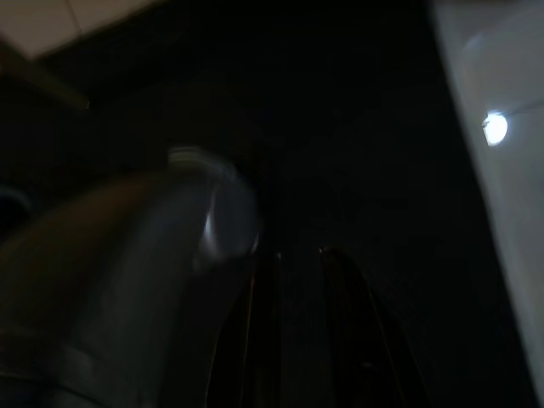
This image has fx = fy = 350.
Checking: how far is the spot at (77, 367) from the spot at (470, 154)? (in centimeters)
64.7 centimeters
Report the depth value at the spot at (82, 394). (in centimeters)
10.5 centimeters
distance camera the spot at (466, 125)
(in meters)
0.592 meters
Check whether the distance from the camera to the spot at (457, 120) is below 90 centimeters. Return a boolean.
True
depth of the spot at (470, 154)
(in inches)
23.4 inches
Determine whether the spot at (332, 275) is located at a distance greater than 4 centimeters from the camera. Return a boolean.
True
